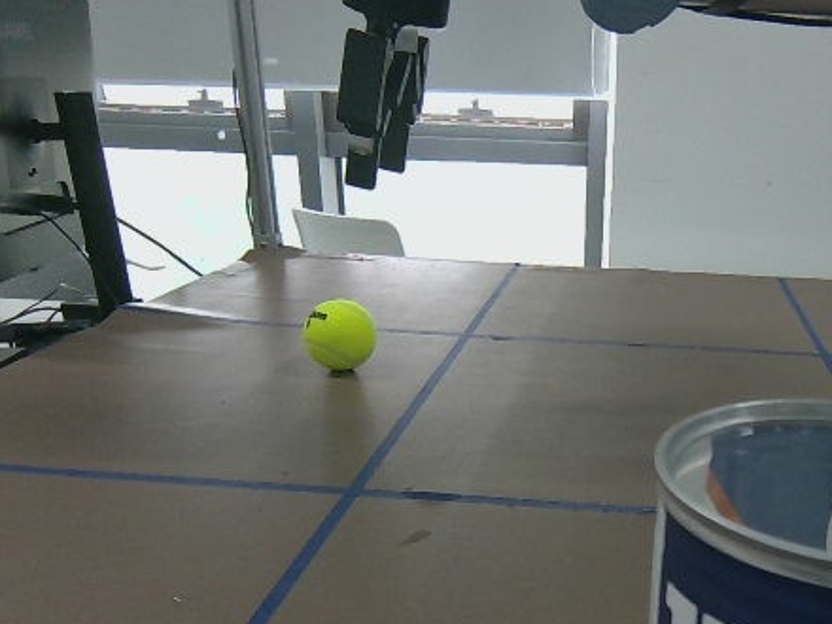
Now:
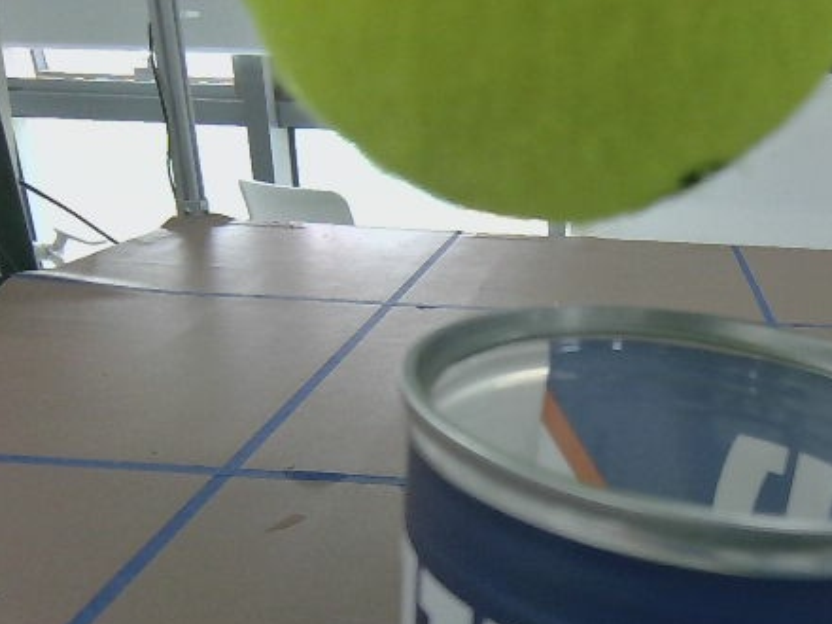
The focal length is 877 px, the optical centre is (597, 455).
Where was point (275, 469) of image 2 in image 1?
[395, 490]
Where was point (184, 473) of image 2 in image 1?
[315, 493]
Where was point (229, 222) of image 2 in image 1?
[302, 254]
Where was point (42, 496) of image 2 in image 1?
[195, 512]
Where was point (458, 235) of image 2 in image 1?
[517, 268]
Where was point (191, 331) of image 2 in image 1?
[292, 361]
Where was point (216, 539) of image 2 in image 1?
[357, 552]
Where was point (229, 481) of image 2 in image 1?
[357, 500]
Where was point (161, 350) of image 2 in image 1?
[269, 379]
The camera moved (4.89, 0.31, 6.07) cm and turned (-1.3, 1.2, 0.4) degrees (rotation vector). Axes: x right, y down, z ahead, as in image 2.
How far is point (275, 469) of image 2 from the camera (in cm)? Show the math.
Match in image 1: (395, 490)
Lens distortion: small
With the camera's turn undone = (395, 490) rotated by (1.3, -1.2, -0.4) degrees = (376, 472)
Parallax in x = 376 - 275 = 101 px
Pixels from centre = 376 - 597 = -221 px
Depth = (focal length * move right - pixels from centre * move ahead) / parallax = (877 * 4.89 - (-221) * 6.07) / 101 = (4288.53 - (-1341.47)) / 101 = 5630 / 101 = 55.7 cm
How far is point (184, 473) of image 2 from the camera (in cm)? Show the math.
Match in image 1: (315, 493)
Lens distortion: small
With the camera's turn undone = (315, 493) rotated by (1.3, -1.2, -0.4) degrees = (295, 475)
Parallax in x = 295 - 184 = 111 px
Pixels from centre = 295 - 597 = -302 px
Depth = (focal length * move right - pixels from centre * move ahead) / parallax = (877 * 4.89 - (-302) * 6.07) / 111 = (4288.53 - (-1833.14)) / 111 = 6121.67 / 111 = 55.2 cm
